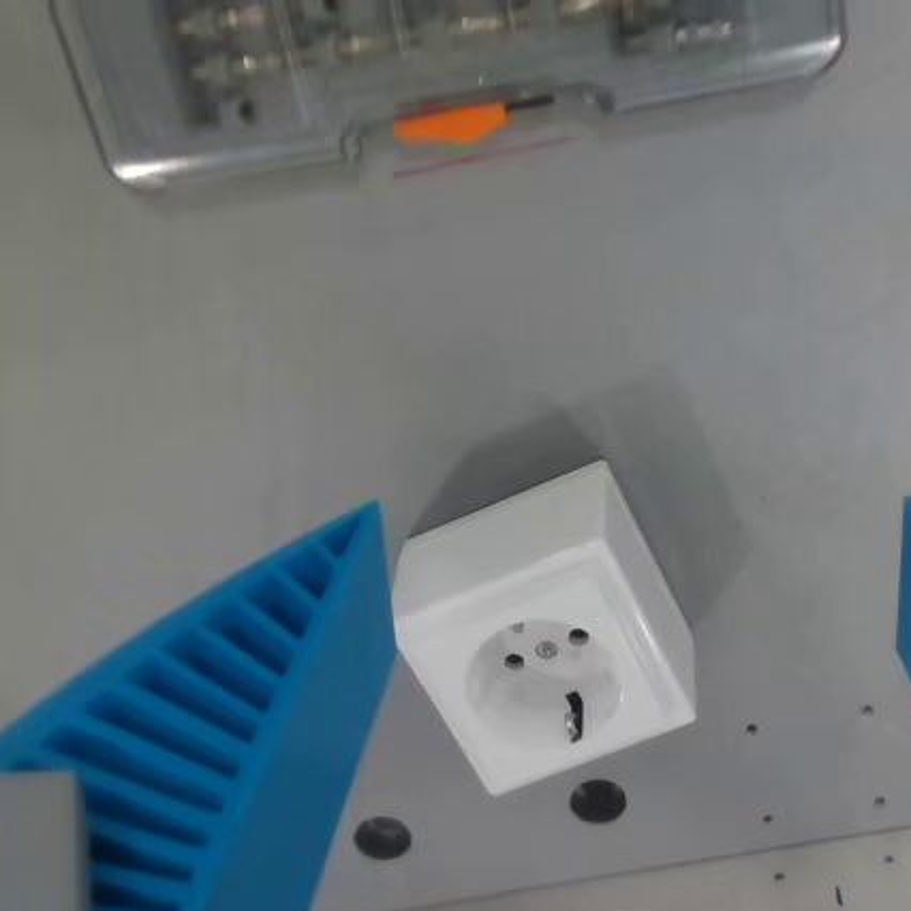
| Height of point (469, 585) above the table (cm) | 4.3 |
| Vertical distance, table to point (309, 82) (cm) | 1.6 |
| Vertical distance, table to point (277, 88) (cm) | 1.5 |
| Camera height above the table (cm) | 32.3 |
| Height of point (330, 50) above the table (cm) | 1.6 |
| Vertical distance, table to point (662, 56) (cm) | 1.7 |
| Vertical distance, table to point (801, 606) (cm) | 0.0 |
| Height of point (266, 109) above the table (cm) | 1.5 |
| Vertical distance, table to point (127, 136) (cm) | 1.7 |
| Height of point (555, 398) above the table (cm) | 0.0 |
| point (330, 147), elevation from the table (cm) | 1.6 |
